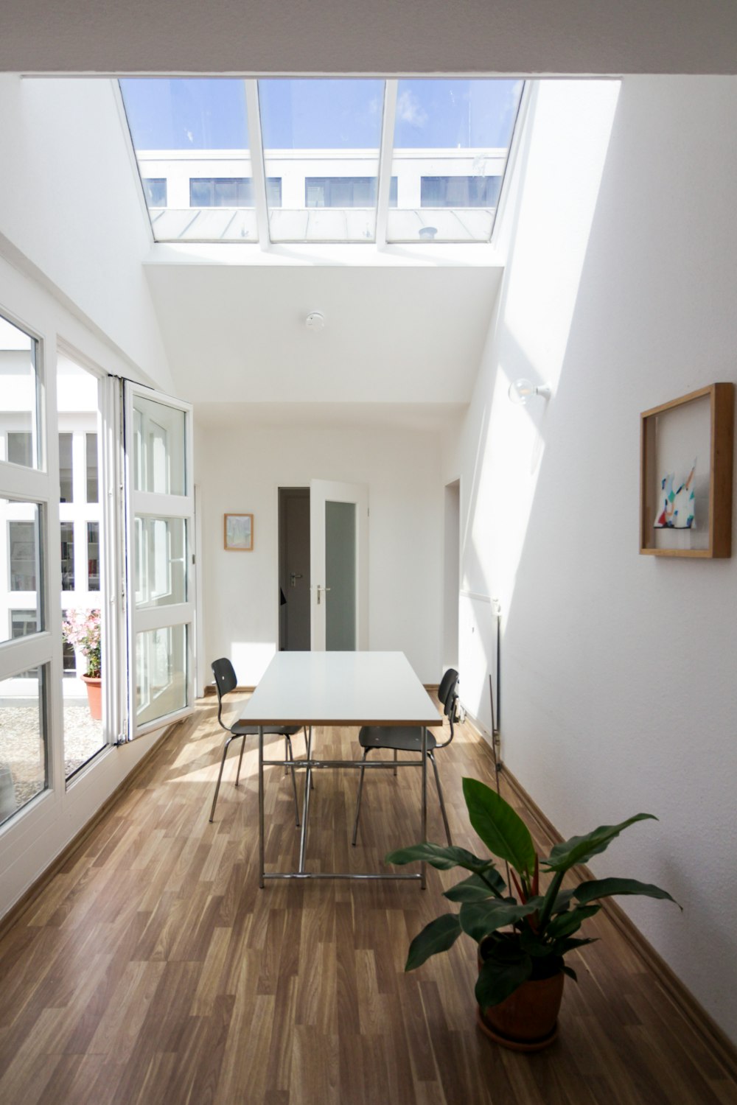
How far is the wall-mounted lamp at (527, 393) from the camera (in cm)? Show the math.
Endpoints: (508, 389), (550, 397)
Actual size ≈ 22.7 cm
Apparent size = √((550 - 508)² + (397 - 389)²) = 43 px
Focal length ≈ 710 px
Distance = focal length · actual size / apparent size = 710 · 22.7 / 43 = 374.8 cm
